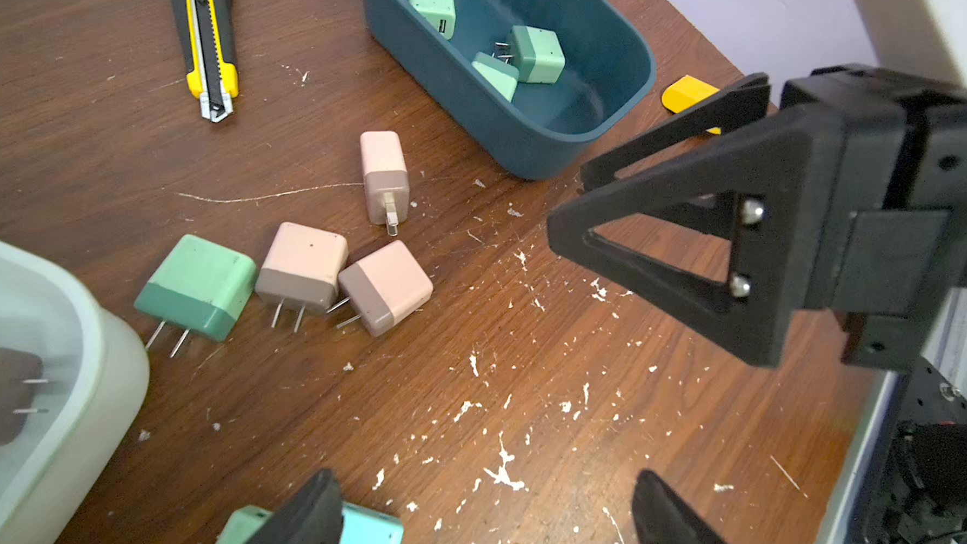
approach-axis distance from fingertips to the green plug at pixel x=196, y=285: 4.4 in.
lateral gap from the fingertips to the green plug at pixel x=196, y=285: 6.1 in left.
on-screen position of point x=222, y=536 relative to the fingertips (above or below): Below.
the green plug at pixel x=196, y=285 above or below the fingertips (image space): Above.
